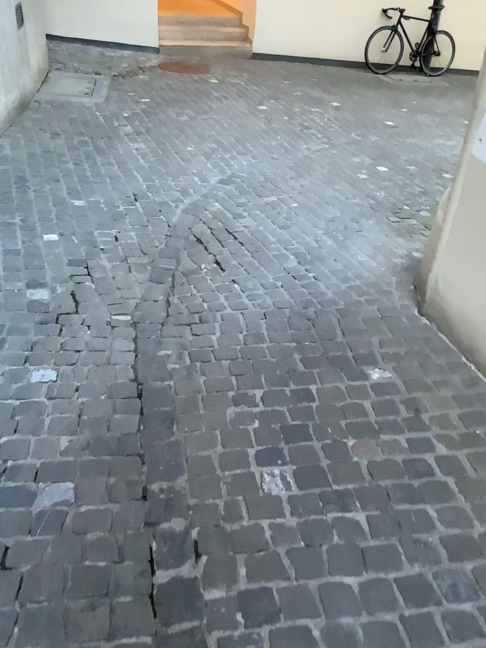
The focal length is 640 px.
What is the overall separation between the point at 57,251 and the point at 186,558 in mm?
2127

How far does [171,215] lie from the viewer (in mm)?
3974

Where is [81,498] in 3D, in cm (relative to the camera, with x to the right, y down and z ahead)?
(-47, 50, 184)

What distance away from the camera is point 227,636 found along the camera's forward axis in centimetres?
148

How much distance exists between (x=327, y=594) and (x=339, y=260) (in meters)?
2.16

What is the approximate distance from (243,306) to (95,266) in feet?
2.73

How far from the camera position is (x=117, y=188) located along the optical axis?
4.32 m

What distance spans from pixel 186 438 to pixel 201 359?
491mm

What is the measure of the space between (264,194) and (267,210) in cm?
32

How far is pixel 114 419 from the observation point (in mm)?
2176

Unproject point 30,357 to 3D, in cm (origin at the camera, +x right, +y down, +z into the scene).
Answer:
(-83, 13, 247)

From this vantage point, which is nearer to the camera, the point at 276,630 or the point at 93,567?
the point at 276,630

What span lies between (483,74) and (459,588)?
1776 mm

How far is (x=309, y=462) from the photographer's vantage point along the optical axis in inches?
79.4

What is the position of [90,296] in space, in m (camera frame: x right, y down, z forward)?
(-0.71, -0.13, 2.96)

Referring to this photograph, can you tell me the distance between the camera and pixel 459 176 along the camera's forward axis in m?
2.53

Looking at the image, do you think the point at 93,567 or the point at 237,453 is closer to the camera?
the point at 93,567

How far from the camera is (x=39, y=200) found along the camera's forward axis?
396 cm

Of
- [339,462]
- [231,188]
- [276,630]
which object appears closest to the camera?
[276,630]

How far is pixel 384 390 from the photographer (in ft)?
7.78

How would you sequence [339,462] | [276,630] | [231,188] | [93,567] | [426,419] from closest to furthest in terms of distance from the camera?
[276,630], [93,567], [339,462], [426,419], [231,188]

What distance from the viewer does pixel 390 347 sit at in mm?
2635

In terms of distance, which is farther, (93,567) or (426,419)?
(426,419)
